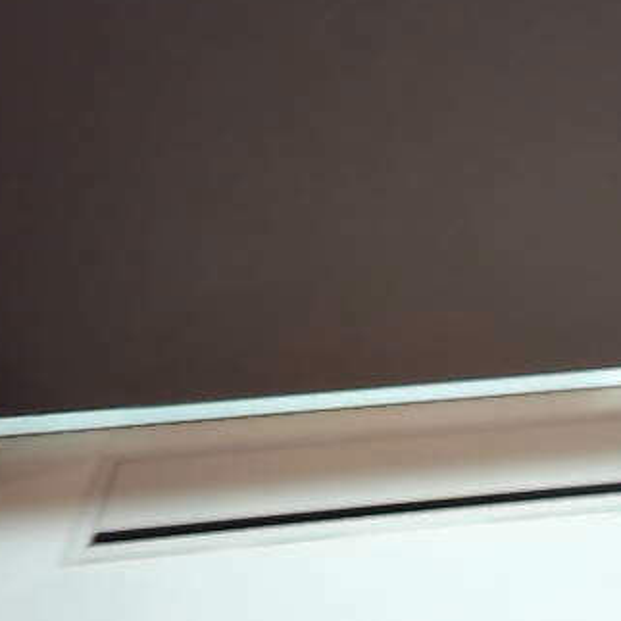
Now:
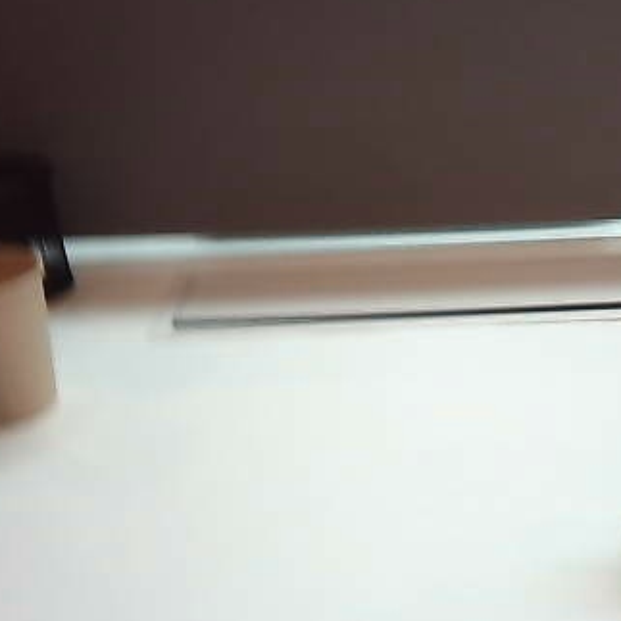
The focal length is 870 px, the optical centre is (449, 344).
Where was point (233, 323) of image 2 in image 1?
[167, 531]
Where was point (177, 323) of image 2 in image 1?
[98, 535]
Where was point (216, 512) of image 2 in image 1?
out of view
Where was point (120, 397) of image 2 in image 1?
out of view
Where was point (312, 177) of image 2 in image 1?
[260, 338]
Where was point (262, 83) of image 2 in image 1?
[199, 237]
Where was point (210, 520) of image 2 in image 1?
out of view
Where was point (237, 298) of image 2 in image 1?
[172, 492]
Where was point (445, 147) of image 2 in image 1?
[414, 299]
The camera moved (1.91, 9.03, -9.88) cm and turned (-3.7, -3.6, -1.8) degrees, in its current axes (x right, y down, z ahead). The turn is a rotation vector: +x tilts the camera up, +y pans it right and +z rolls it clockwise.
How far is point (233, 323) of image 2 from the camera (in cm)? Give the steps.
In image 1: (167, 531)
Lens distortion: small
With the camera's turn undone = (167, 531) rotated by (3.7, 3.6, 1.8) degrees = (224, 462)
Parallax in y = 462 - 323 = 139 px
Pixels from centre = 462 - 344 = 118 px
Depth = (focal length * move down - pixels from centre * move ahead) / parallax = (870 * 9.03 - 118 * (-9.88)) / 139 = (7856.1 - (-1165.84)) / 139 = 9021.94 / 139 = 64.9 cm
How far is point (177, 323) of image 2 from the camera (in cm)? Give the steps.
In image 1: (98, 535)
Lens distortion: small
With the camera's turn undone = (98, 535) rotated by (3.7, 3.6, 1.8) degrees = (159, 463)
Parallax in y = 463 - 323 = 140 px
Pixels from centre = 463 - 344 = 119 px
Depth = (focal length * move down - pixels from centre * move ahead) / parallax = (870 * 9.03 - 119 * (-9.88)) / 140 = (7856.1 - (-1175.72)) / 140 = 9031.82 / 140 = 64.5 cm
